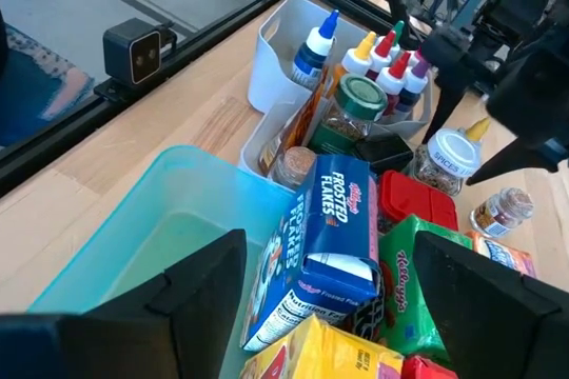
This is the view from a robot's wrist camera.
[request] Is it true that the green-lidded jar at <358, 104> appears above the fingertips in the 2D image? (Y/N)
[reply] Y
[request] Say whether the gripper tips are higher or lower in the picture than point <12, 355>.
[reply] Higher
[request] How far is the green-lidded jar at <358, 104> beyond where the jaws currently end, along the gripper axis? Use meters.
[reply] 0.179 m
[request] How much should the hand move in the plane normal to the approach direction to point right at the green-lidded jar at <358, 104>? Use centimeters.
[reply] Right: 3.3 cm; up: 2.2 cm
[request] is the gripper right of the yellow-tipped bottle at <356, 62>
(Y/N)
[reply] N
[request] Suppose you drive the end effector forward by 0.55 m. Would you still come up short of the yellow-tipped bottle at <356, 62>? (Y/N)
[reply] N
